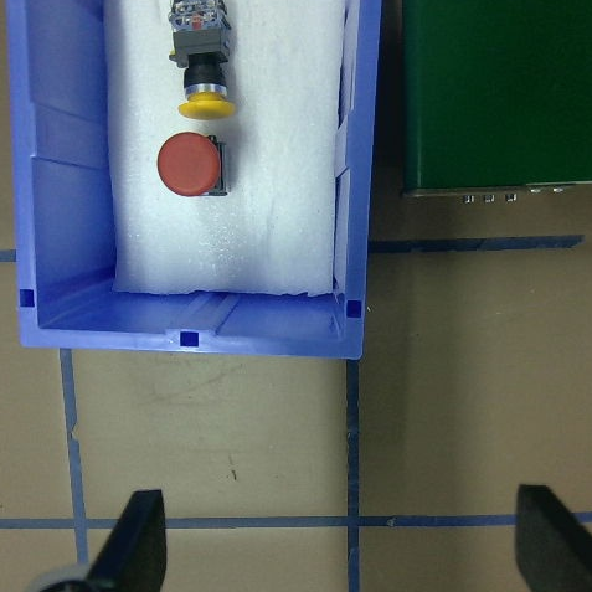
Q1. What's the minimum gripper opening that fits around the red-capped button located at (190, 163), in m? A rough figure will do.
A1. 0.04 metres

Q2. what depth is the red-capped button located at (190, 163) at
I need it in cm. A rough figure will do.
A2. 35 centimetres

